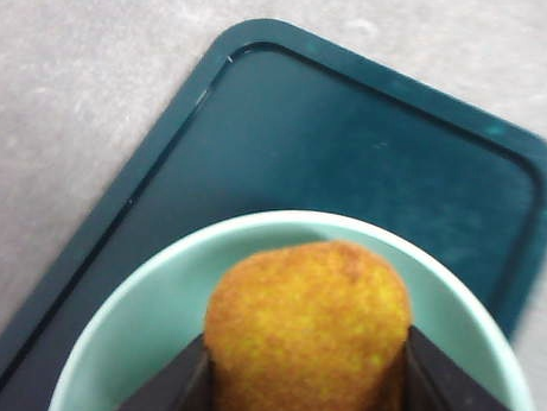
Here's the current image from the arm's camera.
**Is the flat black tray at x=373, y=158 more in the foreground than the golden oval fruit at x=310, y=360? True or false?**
false

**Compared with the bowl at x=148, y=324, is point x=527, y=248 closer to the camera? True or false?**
false

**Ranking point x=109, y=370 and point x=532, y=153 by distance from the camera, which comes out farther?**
point x=532, y=153

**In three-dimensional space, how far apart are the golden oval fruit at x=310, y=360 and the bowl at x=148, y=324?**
7.7 centimeters

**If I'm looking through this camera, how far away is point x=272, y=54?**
24.5 centimeters

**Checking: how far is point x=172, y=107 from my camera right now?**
23.6 centimeters

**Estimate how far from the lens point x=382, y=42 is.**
24.8 centimeters

